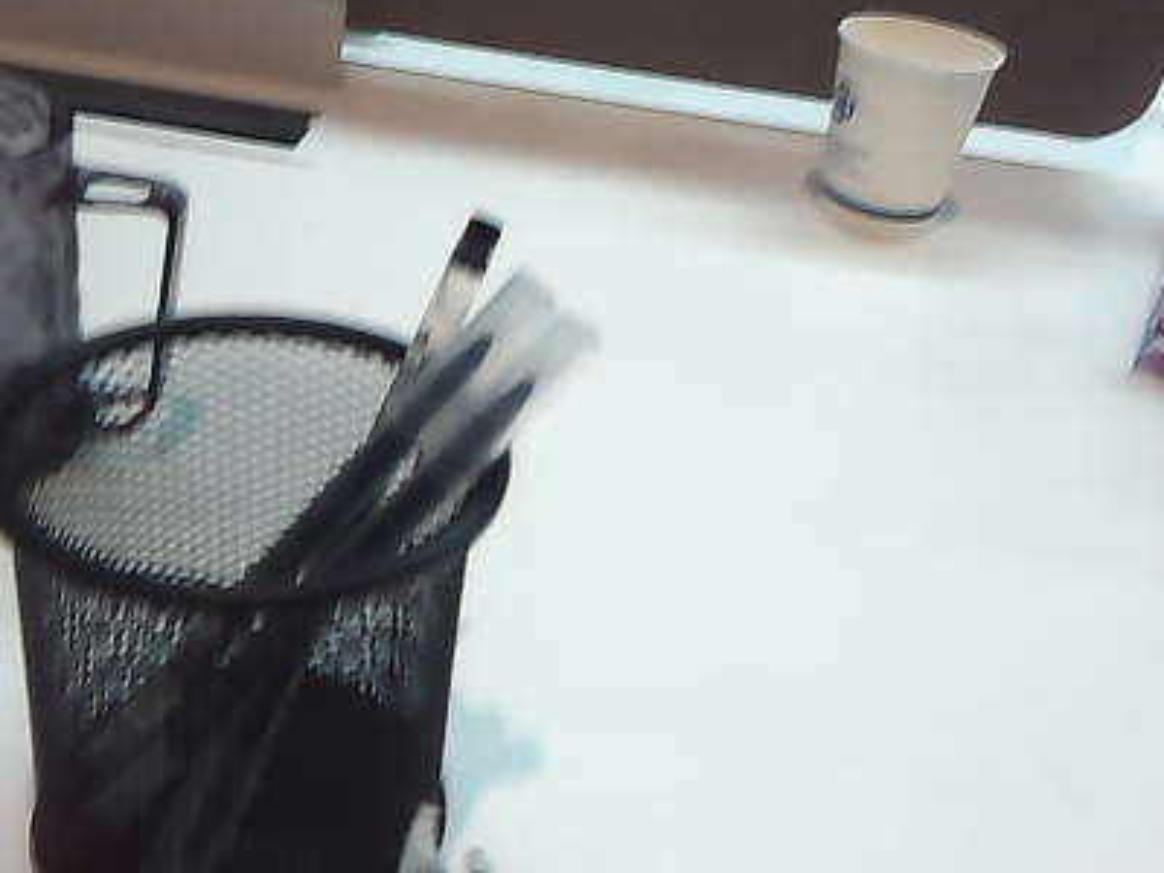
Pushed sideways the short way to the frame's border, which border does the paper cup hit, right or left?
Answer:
right
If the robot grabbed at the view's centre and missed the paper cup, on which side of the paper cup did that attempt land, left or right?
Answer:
left
